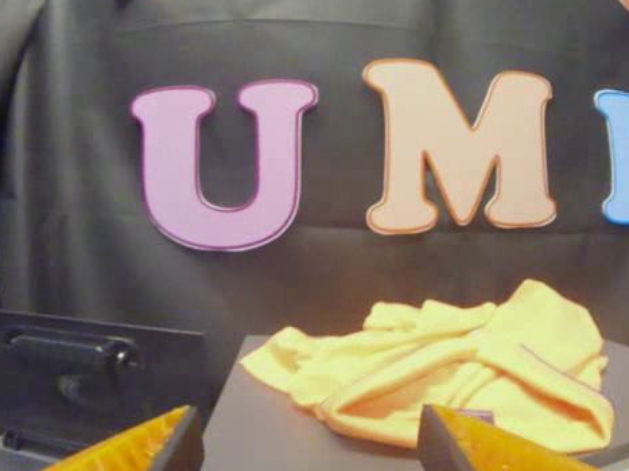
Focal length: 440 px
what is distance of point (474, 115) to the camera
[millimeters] about 660 mm
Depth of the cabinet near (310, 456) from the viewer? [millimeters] about 199 mm
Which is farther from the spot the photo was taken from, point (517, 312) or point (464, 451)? point (517, 312)
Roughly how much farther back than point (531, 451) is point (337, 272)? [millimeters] about 580 mm
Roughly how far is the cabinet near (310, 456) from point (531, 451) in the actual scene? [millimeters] about 130 mm
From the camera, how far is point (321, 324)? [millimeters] about 686 mm
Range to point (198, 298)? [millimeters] about 690 mm
